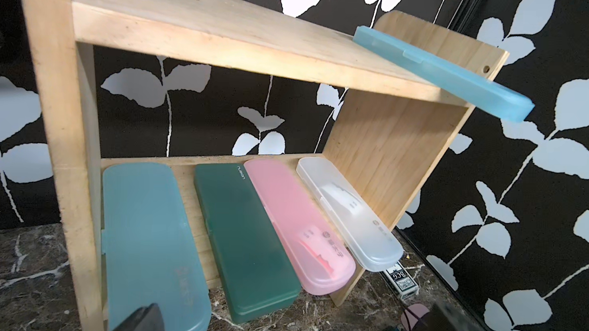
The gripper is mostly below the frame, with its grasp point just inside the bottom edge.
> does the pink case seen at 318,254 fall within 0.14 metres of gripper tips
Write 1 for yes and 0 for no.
0
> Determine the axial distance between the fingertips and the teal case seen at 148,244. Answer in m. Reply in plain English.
About 0.137 metres, forward only.
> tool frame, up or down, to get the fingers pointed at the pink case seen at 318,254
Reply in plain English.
Move the gripper down.
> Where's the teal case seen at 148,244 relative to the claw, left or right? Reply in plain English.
Pretty sure it's left.
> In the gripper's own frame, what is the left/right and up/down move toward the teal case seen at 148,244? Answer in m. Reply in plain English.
It's 0.146 metres left and 0.091 metres down.
